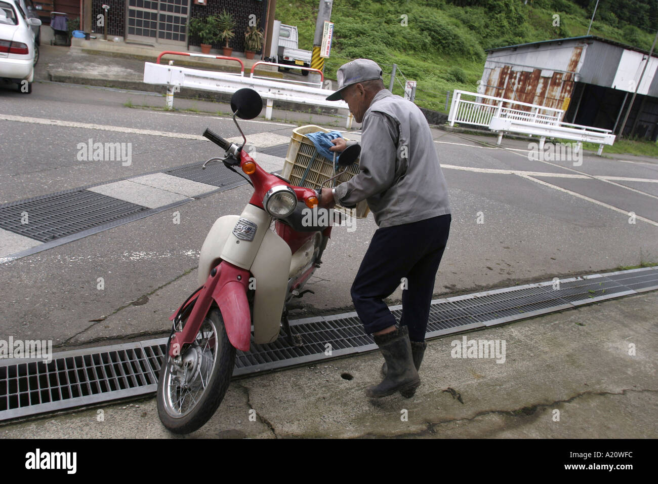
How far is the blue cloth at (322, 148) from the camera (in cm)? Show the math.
Endpoints: (305, 135), (341, 135)
Real size: about 22.9 cm
Apparent size = 341 - 305 = 36 px
Focal length: about 520 px
Distance from the camera = focal length * real size / apparent size = 520 * 22.9 / 36 = 330.8 cm
